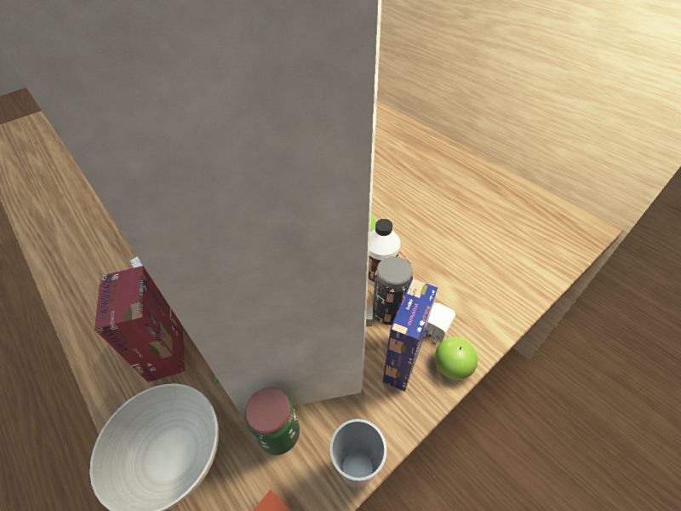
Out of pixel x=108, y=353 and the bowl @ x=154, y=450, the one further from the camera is pixel x=108, y=353.
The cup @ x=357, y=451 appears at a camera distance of 22 inches.
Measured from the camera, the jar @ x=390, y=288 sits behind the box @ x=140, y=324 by 3 inches.
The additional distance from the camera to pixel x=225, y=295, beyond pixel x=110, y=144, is 5 inches.
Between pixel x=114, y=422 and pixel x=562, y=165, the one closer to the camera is pixel x=114, y=422.
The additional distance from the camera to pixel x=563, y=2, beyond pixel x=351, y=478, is 10 inches.
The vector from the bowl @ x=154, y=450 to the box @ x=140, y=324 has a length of 8 inches.
